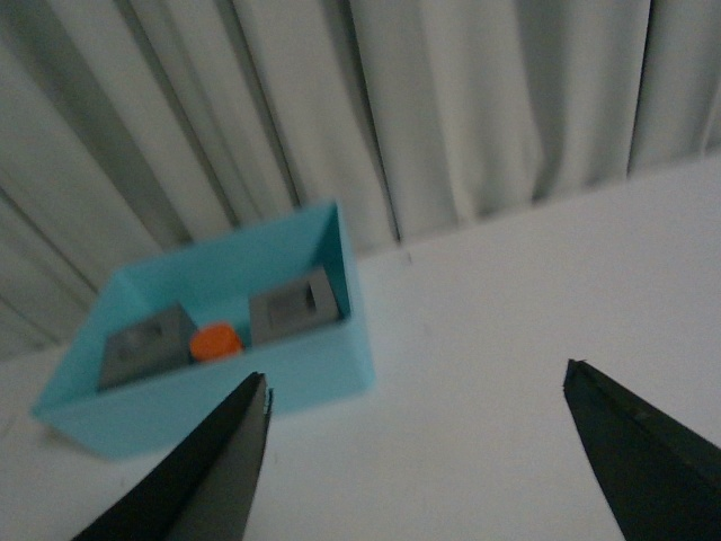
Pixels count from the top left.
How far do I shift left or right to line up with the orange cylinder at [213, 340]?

For the orange cylinder at [213, 340]: 15.8 centimeters left.

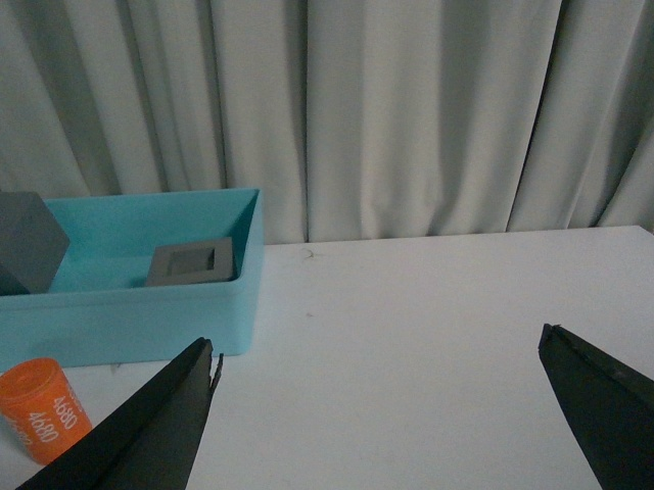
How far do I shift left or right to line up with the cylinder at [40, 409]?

For the cylinder at [40, 409]: 23.1 centimeters left.

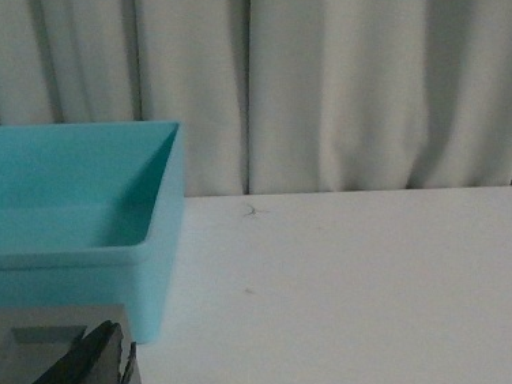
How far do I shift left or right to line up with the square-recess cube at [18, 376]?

For the square-recess cube at [18, 376]: 17.2 centimeters left.

